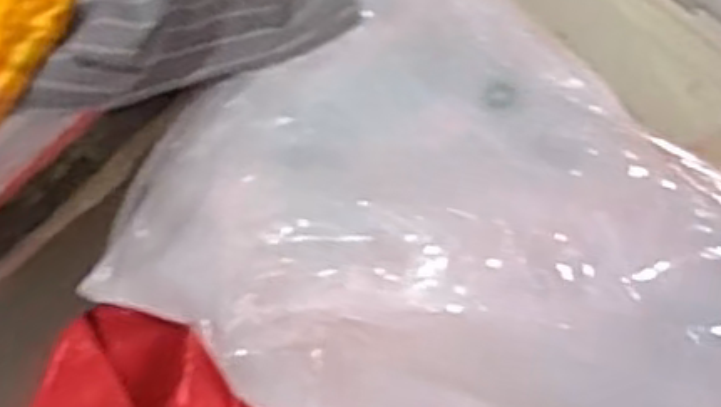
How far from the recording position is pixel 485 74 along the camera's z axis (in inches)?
45.18

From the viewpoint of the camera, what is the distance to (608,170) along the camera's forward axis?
1052 millimetres

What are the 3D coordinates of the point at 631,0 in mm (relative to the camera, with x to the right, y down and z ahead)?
(323, -241, 1221)

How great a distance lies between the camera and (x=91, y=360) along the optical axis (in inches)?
50.17

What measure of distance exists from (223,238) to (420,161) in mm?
229

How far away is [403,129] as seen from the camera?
1170 millimetres

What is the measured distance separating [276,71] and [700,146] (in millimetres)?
500

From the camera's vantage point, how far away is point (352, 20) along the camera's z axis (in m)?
1.212

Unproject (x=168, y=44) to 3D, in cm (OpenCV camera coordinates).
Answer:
(-20.8, -17.4, 116.2)

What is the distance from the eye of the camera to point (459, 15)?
1176mm

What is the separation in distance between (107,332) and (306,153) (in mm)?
357

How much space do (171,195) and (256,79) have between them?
6.43 inches

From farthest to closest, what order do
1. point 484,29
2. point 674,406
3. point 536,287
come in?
1. point 484,29
2. point 536,287
3. point 674,406

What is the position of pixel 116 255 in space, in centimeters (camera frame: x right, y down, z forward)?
(-27.6, 5.9, 122.1)

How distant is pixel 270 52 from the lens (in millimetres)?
1205

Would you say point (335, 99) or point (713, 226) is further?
point (335, 99)

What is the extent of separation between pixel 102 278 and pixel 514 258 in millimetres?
472

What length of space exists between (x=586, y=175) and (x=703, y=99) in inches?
8.99

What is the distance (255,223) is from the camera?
43.56 inches

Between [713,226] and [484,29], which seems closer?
[713,226]

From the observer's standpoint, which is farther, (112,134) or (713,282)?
(112,134)

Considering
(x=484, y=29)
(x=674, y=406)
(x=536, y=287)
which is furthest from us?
(x=484, y=29)

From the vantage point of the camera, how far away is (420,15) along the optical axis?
119.3 cm
